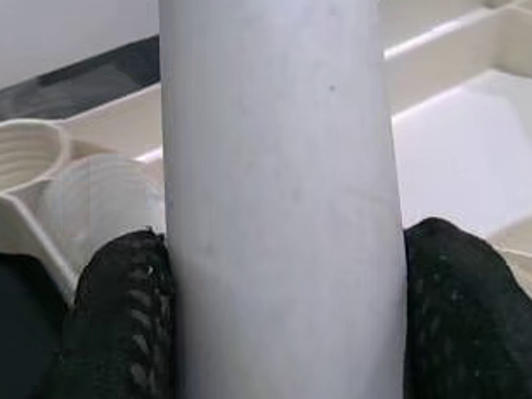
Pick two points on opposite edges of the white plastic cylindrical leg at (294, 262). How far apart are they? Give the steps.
Actual size: about 2.8 cm
Edge pixels: (173, 267), (402, 259)
Size in pixels = sqrt((402 - 173)^2 + (267 - 259)^2) = 229 px
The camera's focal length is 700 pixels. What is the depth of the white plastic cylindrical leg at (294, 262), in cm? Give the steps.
Distance from the camera = focal length * actual size / size in pixels = 700 * 2.8 / 229 = 8.6 cm
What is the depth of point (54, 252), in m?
0.261
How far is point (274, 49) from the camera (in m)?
0.084
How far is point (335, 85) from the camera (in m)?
0.085
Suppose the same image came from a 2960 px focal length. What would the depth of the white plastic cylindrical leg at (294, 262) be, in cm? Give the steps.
Distance from the camera = focal length * actual size / size in pixels = 2960 * 2.8 / 229 = 36.2 cm
